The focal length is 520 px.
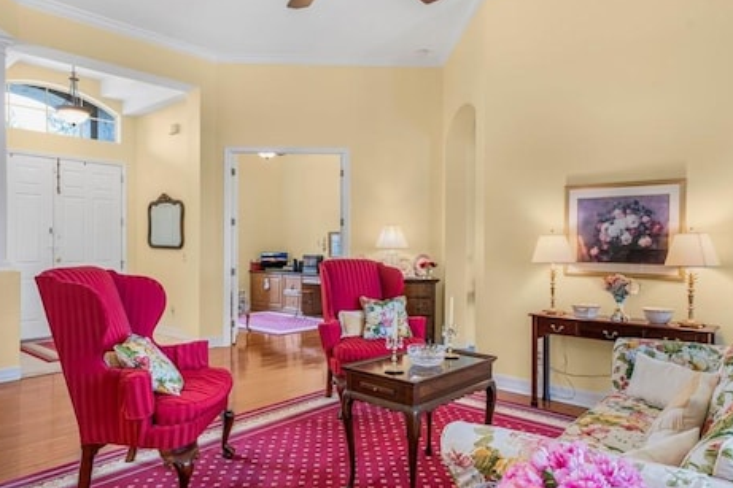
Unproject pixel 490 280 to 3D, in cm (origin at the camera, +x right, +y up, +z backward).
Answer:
(109, -32, -460)

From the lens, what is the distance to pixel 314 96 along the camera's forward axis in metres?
6.26

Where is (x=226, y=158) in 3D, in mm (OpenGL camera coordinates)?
(-1689, 1039, -6219)

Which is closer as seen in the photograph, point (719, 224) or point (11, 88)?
point (719, 224)

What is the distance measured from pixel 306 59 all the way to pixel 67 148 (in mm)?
3527

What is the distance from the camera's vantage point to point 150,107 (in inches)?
284

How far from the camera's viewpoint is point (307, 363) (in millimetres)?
5545

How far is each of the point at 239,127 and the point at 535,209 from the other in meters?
3.66

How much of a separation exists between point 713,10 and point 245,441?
4209 mm

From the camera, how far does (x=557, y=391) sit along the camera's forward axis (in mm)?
4285

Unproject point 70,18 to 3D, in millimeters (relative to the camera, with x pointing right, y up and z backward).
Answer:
(-2844, 2172, -4900)

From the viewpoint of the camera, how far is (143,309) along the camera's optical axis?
10.3 ft

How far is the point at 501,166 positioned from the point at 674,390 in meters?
2.34

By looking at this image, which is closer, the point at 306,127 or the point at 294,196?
the point at 306,127

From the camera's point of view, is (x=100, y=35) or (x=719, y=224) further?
(x=100, y=35)

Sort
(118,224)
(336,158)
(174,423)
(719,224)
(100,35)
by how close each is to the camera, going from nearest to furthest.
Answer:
(174,423), (719,224), (100,35), (118,224), (336,158)

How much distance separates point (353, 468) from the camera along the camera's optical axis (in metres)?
2.65

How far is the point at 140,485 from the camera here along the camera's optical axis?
2802 mm

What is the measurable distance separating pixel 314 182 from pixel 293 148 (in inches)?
131

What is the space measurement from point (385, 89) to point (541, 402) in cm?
396

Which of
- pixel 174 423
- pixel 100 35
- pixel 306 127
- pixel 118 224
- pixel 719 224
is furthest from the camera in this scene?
pixel 118 224

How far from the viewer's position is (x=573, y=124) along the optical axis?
415cm

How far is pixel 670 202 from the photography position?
12.1ft
